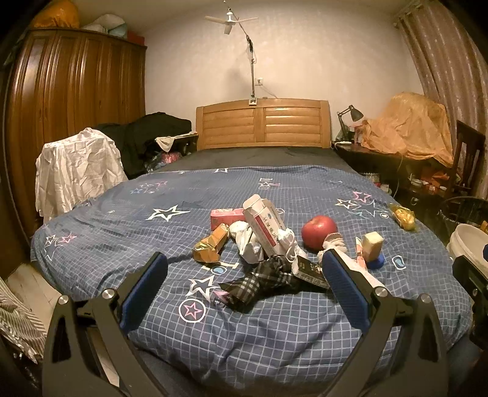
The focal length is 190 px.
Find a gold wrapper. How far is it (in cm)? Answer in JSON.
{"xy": [206, 250], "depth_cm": 33.4}
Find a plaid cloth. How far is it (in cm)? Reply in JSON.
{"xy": [271, 273], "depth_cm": 24.9}
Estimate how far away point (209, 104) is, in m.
1.990
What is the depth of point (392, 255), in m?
0.280
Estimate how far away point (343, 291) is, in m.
0.079
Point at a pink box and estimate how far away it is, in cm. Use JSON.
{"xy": [221, 215], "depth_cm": 45.8}
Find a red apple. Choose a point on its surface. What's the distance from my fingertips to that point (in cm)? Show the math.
Where the fingertips would meet: pixel (245, 250), depth ≈ 13.1 cm
Red apple: pixel (319, 226), depth ≈ 35.0 cm
Ahead = object depth − fingertip depth = 35.0 − 13.1 = 21.9 cm
Right of the fingertips ≈ 14.6 cm
Down from the fingertips ≈ 1.4 cm
Total distance = √(ahead² + right² + down²) = √(21.9² + 14.6² + 1.4²) = 26.4 cm
